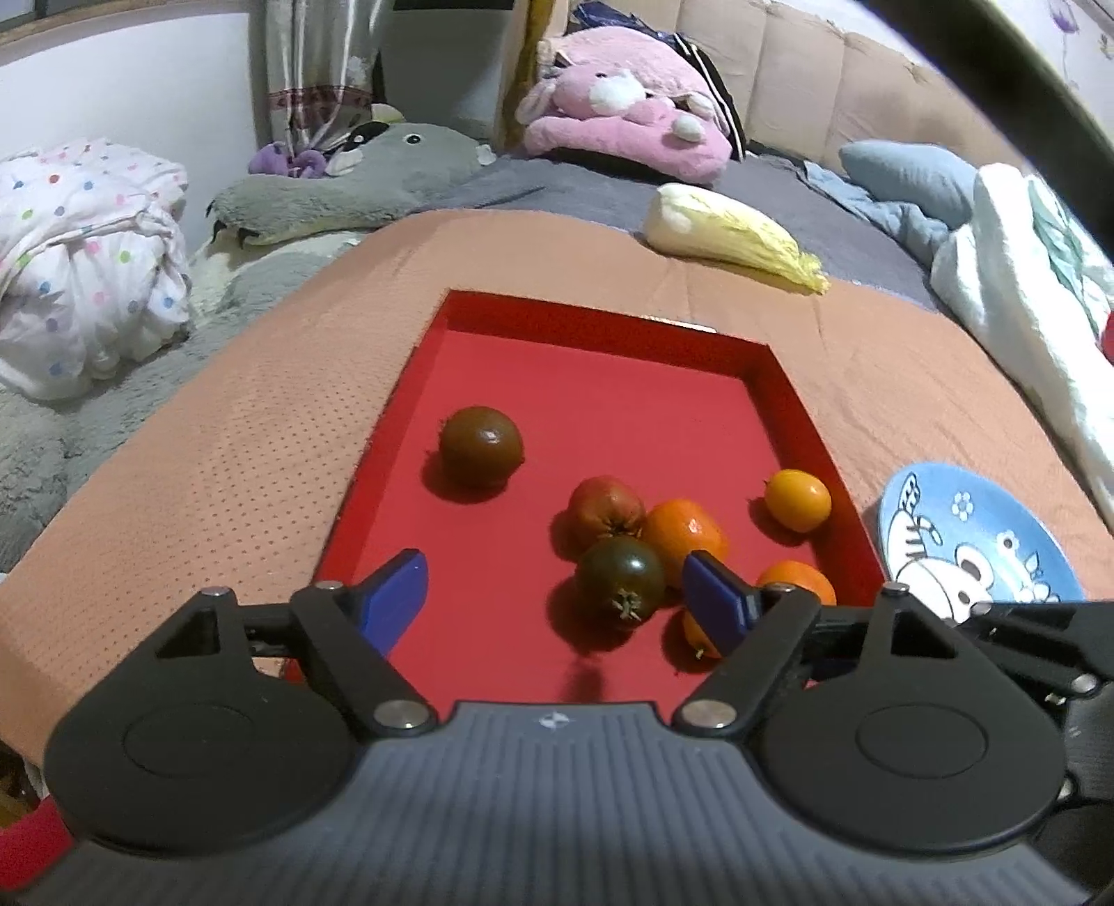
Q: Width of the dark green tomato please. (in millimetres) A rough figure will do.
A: 35
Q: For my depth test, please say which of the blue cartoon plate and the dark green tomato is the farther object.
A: blue cartoon plate
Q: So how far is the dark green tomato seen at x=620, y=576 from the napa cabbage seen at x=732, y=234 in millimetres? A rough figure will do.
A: 459
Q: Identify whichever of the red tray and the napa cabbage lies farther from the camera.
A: napa cabbage
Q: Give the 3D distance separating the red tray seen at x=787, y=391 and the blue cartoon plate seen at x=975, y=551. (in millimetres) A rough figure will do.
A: 184
